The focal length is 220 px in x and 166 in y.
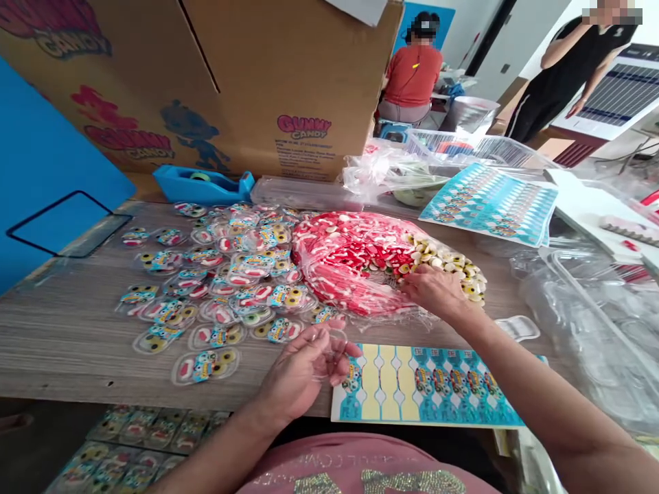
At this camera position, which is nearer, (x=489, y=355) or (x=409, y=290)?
(x=489, y=355)

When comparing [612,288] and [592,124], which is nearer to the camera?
[612,288]

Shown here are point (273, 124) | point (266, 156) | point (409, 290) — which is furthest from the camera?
point (266, 156)

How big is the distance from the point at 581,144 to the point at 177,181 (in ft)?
11.294

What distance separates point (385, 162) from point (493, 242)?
1.196ft

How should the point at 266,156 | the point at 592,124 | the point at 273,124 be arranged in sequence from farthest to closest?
the point at 592,124
the point at 266,156
the point at 273,124

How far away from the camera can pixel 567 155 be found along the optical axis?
2.092m

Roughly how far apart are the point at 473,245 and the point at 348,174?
38.4 centimetres

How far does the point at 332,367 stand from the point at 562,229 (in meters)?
0.635

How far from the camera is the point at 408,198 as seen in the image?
1.865 ft

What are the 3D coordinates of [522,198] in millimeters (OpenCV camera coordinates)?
(455, -152, 475)

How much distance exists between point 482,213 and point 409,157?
13.01 inches

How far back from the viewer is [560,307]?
0.360m

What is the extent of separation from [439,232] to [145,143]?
763 millimetres

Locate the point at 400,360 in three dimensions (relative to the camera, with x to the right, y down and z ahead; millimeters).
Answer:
(111, 232, 324)

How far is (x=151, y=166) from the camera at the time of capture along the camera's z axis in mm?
606

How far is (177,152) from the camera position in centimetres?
55.3

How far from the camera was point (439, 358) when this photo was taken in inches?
12.92

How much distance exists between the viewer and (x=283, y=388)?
224 millimetres

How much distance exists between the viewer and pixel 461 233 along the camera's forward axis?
0.522 m

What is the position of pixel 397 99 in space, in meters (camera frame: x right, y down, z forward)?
(0.532, -1.507, 1.648)

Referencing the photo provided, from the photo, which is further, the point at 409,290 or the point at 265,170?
the point at 265,170

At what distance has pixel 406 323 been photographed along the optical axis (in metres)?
0.366
